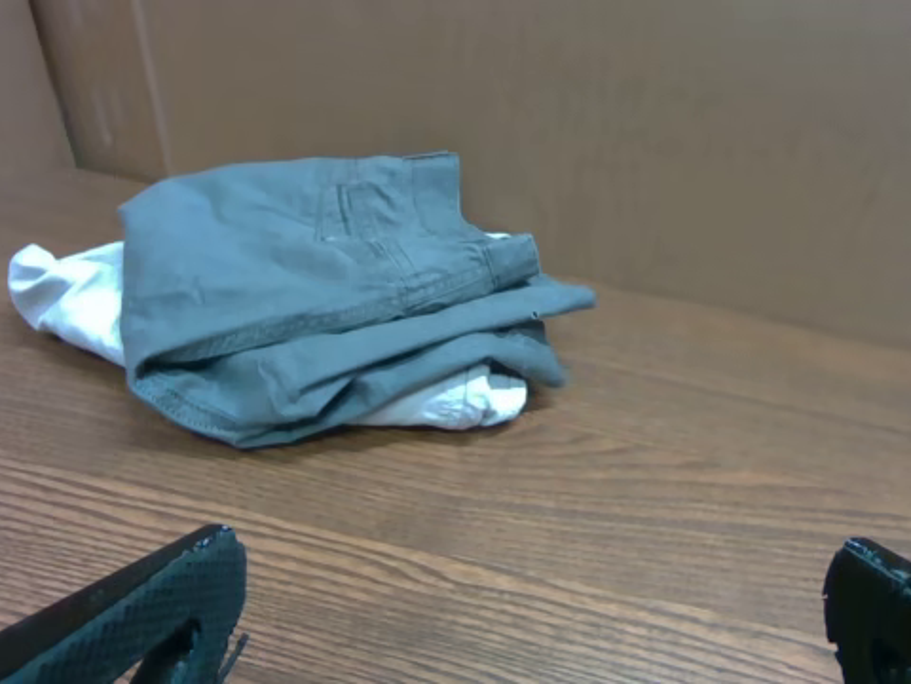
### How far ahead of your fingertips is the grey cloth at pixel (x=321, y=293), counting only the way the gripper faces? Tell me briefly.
270 millimetres along the approach axis.

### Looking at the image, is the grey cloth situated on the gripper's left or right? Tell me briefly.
Left.

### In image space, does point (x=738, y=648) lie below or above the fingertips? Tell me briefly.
Point (x=738, y=648) appears below the fingertips in the image.

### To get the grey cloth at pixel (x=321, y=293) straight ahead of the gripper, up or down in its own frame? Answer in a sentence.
Move the gripper down.

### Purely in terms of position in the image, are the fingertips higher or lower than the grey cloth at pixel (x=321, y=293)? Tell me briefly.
The fingertips are lower in the image.

